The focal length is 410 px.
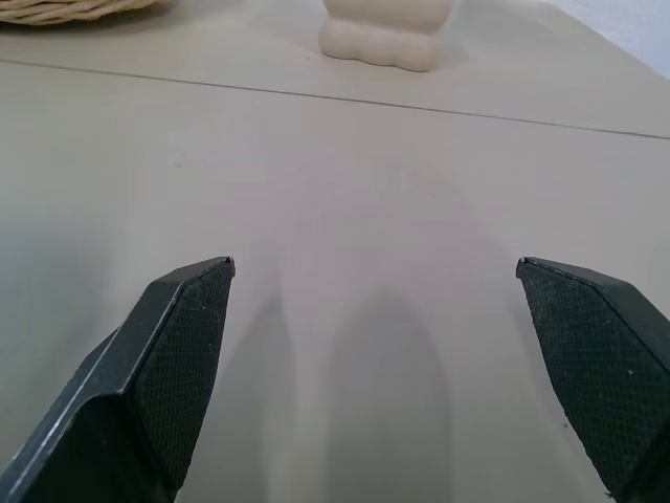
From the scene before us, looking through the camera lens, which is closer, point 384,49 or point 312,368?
point 312,368

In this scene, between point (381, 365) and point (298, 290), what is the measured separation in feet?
0.117

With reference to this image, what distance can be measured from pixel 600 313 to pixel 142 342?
0.077 metres

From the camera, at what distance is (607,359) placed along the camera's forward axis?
69mm

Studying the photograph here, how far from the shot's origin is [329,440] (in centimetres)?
10.1

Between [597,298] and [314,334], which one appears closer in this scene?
[597,298]

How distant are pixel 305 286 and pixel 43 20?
24.8cm

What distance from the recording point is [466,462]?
9.8 cm

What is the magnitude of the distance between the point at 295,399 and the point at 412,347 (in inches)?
1.50

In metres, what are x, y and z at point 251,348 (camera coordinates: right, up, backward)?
(-0.022, -0.027, -0.117)

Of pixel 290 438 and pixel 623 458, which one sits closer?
pixel 623 458

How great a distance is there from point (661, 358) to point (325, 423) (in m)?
0.072

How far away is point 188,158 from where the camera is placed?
18.7cm

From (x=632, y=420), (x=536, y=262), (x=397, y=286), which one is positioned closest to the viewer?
(x=632, y=420)

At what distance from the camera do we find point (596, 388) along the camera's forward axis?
71 mm

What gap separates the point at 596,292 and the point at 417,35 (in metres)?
0.265

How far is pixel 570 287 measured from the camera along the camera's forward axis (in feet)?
0.267

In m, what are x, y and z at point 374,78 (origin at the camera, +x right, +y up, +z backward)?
(0.031, 0.121, -0.287)

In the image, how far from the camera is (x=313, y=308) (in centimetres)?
13.0

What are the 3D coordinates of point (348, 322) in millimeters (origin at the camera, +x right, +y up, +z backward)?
(6, -22, -127)

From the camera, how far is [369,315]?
0.130 metres

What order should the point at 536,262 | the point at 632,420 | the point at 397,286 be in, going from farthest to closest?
the point at 397,286, the point at 536,262, the point at 632,420

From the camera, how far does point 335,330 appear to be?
12.4 cm
